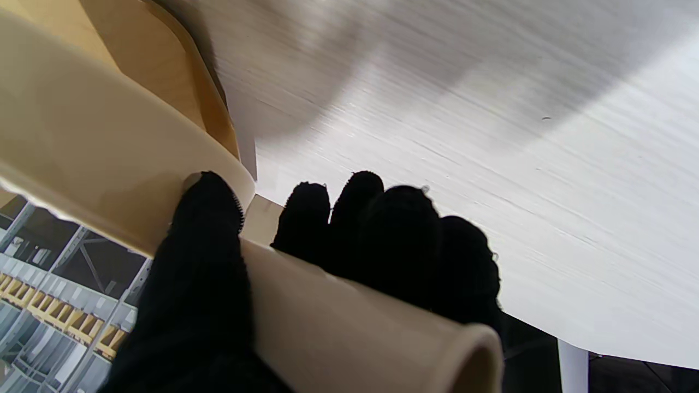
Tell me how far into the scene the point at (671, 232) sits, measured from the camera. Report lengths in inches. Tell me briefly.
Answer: The point at (671, 232) has a depth from the camera of 7 inches.
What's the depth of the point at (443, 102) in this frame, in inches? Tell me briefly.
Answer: The estimated depth of the point at (443, 102) from the camera is 6 inches.
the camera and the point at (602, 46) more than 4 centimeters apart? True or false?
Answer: true
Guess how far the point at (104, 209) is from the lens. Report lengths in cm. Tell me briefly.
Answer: From the viewpoint of this photo, the point at (104, 209) is 8 centimeters away.
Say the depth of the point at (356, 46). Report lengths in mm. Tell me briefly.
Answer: The distance between the lens and the point at (356, 46) is 148 millimeters.
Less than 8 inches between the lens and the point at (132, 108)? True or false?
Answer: true
